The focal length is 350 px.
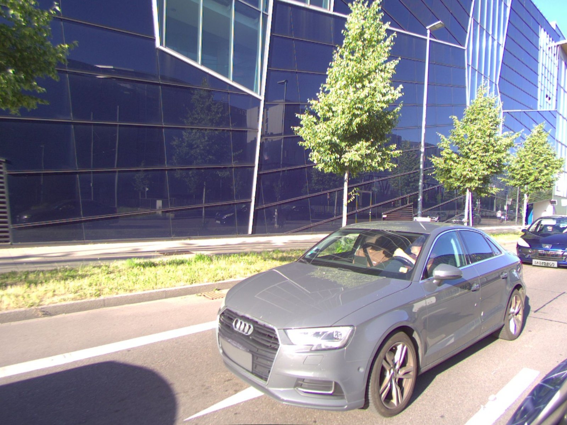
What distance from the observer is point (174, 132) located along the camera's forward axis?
38.5 ft

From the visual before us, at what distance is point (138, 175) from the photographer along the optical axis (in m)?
11.0

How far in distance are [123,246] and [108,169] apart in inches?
92.7

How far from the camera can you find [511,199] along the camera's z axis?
3590cm

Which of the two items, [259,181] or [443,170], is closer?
[259,181]

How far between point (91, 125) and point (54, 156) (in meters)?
1.33

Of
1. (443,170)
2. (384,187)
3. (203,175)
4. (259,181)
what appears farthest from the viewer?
(384,187)

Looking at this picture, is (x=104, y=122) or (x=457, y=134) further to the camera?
(x=457, y=134)

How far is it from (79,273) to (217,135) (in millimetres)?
7524

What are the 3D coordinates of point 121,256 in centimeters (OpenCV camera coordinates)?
(-394, 104, 842)

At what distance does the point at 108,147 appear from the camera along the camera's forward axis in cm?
1036

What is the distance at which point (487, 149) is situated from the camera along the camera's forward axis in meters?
18.1

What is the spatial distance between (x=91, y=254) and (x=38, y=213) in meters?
2.22

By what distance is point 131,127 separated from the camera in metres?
10.8

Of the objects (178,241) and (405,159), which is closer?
(178,241)

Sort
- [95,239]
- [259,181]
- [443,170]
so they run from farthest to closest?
[443,170], [259,181], [95,239]

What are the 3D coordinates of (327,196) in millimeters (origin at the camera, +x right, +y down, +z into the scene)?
(2102, -741, 17173)

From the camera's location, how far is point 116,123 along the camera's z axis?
10.5 m

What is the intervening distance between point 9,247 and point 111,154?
11.7 feet

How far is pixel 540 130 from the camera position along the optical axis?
24.4 meters

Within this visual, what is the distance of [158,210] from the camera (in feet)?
37.5

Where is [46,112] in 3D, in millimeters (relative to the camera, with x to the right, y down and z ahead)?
(-6434, -2600, 9233)

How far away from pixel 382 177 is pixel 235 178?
33.4ft
